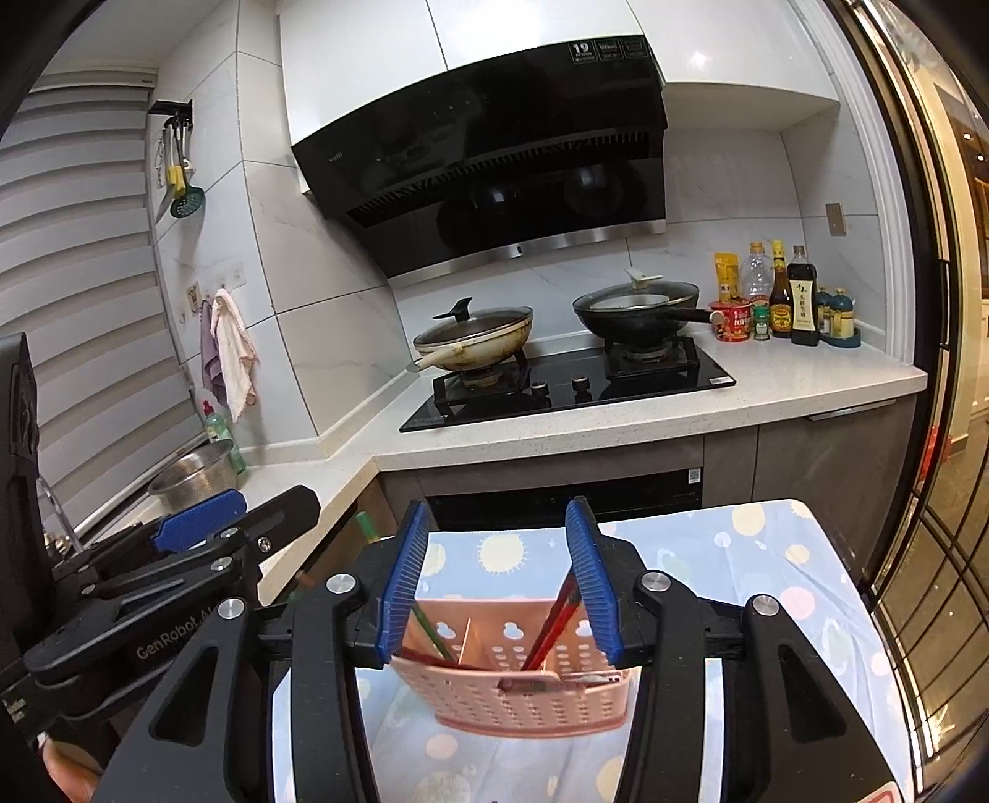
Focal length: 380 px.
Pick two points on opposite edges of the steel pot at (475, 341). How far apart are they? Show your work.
Actual size ~ 29.1 cm
Edge pixels: (417, 336), (530, 333)
Apparent size = sqrt((530 - 417)**2 + (336 - 333)**2) = 113 px
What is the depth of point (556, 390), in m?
0.88
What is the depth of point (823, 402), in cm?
54.2
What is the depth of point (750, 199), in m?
0.87
